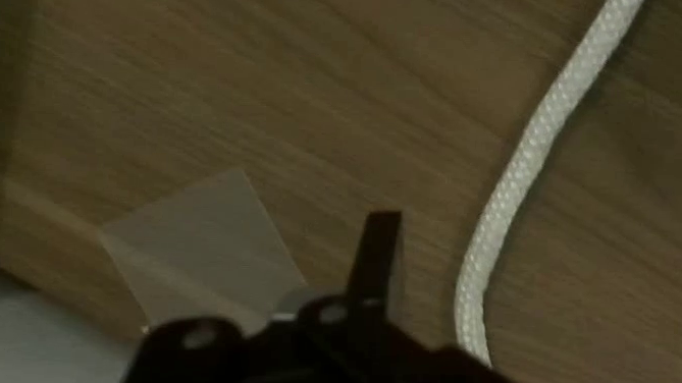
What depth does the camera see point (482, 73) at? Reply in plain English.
It's about 31.2 cm away.
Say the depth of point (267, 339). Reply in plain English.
Roughly 12.2 cm from the viewpoint.
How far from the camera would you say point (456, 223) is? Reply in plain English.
I'd say 34.4 cm.
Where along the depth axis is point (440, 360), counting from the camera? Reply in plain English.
Close to 9.8 cm.
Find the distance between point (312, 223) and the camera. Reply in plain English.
It's 37.0 cm away.
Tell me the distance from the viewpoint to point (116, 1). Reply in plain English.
About 35.8 cm from the camera.
